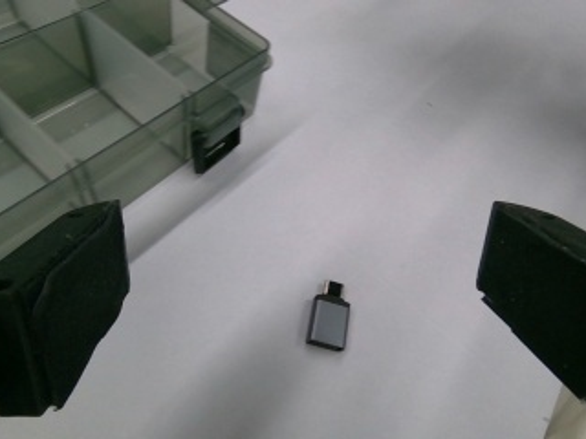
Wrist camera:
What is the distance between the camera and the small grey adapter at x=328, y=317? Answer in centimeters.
It's about 15 cm away.
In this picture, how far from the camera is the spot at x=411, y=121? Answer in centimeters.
The camera is 23 cm from the spot at x=411, y=121.
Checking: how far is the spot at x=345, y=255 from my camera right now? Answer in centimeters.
17 cm or so.
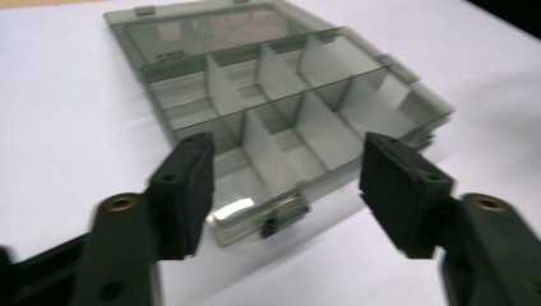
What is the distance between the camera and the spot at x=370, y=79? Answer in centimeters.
It's about 24 cm away.
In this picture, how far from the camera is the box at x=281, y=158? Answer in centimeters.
The camera is 16 cm from the box at x=281, y=158.
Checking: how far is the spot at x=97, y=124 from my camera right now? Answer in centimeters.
20 cm or so.
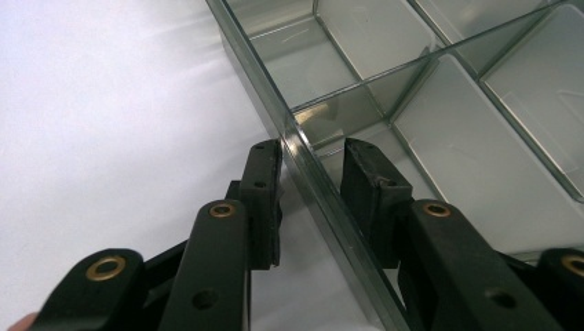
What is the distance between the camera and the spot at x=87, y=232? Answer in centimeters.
It's about 10 cm away.
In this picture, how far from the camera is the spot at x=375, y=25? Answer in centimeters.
The camera is 10 cm from the spot at x=375, y=25.
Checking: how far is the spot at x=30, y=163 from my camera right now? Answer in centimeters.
11 cm or so.
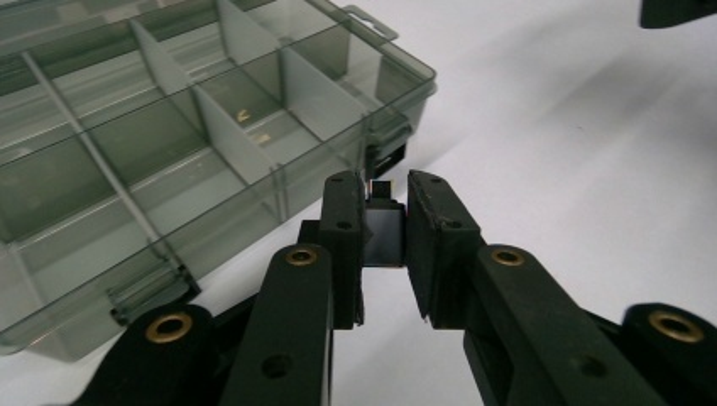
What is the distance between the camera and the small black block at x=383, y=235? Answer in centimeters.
It's about 9 cm away.
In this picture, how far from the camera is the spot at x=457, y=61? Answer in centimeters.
The camera is 26 cm from the spot at x=457, y=61.
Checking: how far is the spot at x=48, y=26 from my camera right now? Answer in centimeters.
24 cm or so.
